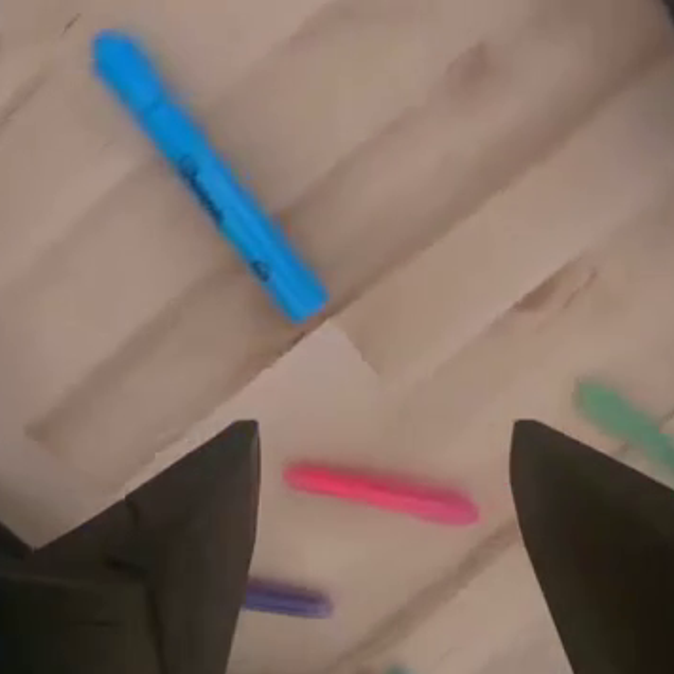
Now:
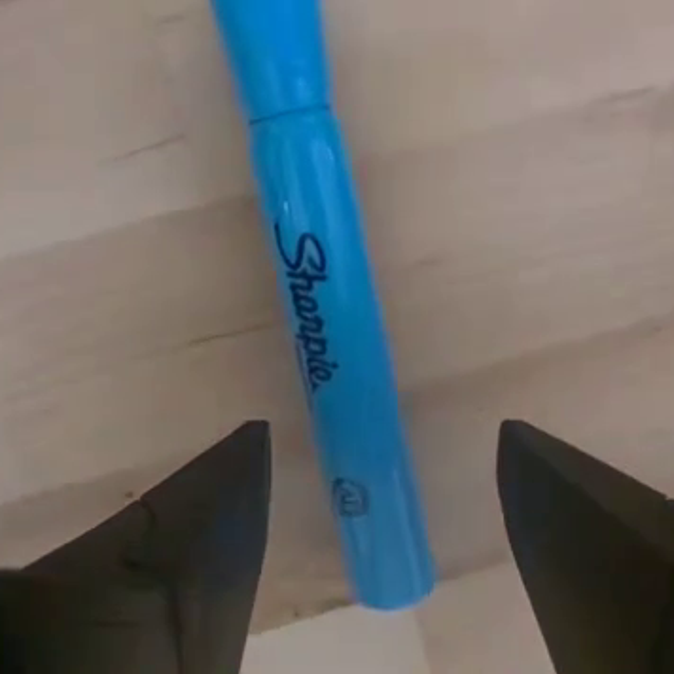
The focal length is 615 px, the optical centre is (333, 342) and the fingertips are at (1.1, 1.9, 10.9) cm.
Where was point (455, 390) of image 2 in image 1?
[303, 205]
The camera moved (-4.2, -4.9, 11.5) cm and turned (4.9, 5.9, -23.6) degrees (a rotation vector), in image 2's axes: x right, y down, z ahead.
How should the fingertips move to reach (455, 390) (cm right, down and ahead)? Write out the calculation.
Same point in image 1: (303, 205)
Lens distortion: small
With the camera's turn undone = (303, 205) rotated by (-4.9, -5.9, 23.6) degrees = (288, 244)
Shift in x = 288 - 455 = -167 px
Pixels from centre = 288 - 333 = -45 px
Depth = (focal length * move right - pixels from centre * move ahead) / shift = (615 * (-4.2) - (-45) * 11.5) / (-167) = (-2583 - (-517.5)) / (-167) = -2065.5 / (-167) = 12.4 cm
Right of the camera = (x - centre x) * depth / focal length = (455 - 333) * 12.4 / 615 = 2.5 cm
Down from the camera = (y - centre y) * depth / focal length = (390 - 342) * 12.4 / 615 = 1.0 cm
From the fingertips = (right, down, depth) - fingertips = (2.5, 1.0, 12.4) - (1.1, 1.9, 10.9) = (1.4, -0.9, 1.5) cm
Between the fingers? no
